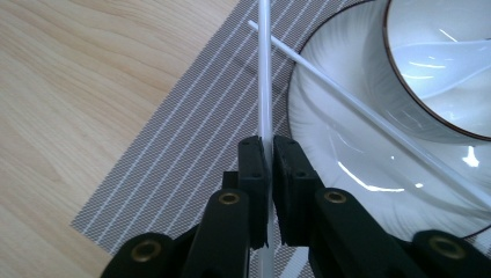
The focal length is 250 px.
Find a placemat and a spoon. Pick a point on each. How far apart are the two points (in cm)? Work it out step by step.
Placemat: at (161, 182), depth ≈ 19.5 cm
Spoon: at (437, 65), depth ≈ 17.4 cm
Difference across the image ≈ 21.6 cm
Depth difference = 19.5 - 17.4 = 2.1 cm
Straight-line distance = √(difference across the image² + depth difference²) = √(21.6² + 2.1²) = 21.7 cm
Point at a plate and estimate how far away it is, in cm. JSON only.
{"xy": [364, 165], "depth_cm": 19.5}
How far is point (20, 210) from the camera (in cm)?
18.8
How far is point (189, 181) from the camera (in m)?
0.195
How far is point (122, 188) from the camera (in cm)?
19.3
